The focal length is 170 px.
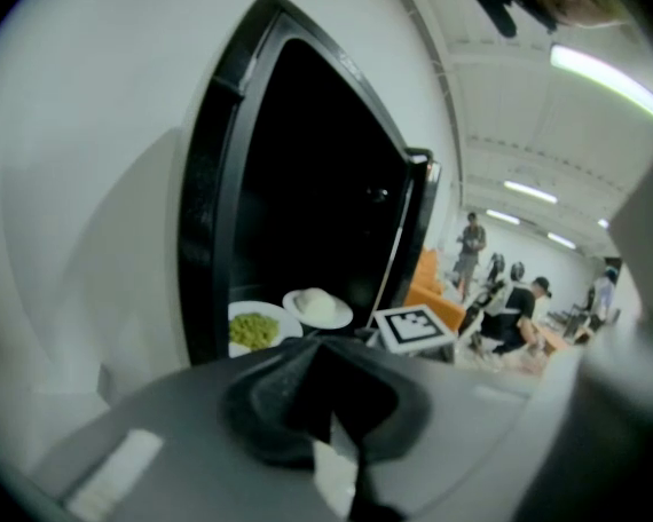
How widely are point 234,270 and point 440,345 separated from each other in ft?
1.458

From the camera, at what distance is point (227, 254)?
0.339 feet

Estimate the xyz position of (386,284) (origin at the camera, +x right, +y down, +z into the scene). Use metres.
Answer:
(0.136, 0.054, 0.379)

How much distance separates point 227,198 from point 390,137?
24.4 centimetres

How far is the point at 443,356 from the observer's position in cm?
13.7

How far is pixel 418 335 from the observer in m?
0.144

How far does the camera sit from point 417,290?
3.824ft

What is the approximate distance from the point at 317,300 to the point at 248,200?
0.944 feet

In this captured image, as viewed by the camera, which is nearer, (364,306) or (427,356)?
(427,356)

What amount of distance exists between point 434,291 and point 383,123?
5.843 ft

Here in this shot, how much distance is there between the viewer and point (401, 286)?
355 mm

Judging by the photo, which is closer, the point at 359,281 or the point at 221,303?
the point at 221,303

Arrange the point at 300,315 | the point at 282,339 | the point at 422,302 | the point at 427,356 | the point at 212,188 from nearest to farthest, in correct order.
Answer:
the point at 212,188, the point at 427,356, the point at 282,339, the point at 300,315, the point at 422,302

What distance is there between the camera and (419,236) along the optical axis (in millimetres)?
331

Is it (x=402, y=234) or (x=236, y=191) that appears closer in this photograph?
(x=236, y=191)

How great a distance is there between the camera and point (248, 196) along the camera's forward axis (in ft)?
1.236

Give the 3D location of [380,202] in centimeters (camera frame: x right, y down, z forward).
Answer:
(11.4, -12.3, 34.2)

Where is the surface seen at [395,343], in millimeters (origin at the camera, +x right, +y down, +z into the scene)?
(62, 74, 141)

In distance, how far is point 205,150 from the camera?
0.242 feet

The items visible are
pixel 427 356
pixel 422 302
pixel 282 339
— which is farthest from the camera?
pixel 422 302

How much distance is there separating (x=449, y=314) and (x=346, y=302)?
0.986m

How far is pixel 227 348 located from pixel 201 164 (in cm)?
14.1

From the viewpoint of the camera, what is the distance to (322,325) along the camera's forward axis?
0.314 meters
